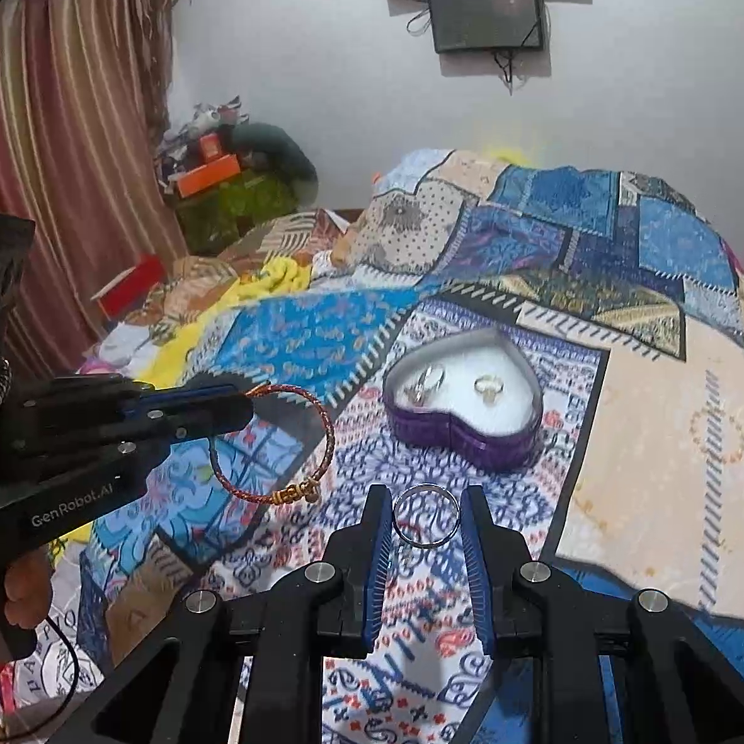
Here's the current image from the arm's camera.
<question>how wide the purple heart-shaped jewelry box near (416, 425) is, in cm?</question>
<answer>Something like 9.7 cm.</answer>
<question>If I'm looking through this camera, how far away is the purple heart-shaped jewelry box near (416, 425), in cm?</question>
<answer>Looks like 23.5 cm.</answer>
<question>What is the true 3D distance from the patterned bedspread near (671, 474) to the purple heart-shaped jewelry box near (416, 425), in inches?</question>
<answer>Close to 6.8 in.</answer>
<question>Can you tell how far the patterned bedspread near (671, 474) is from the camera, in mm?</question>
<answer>Estimated at 216 mm.</answer>
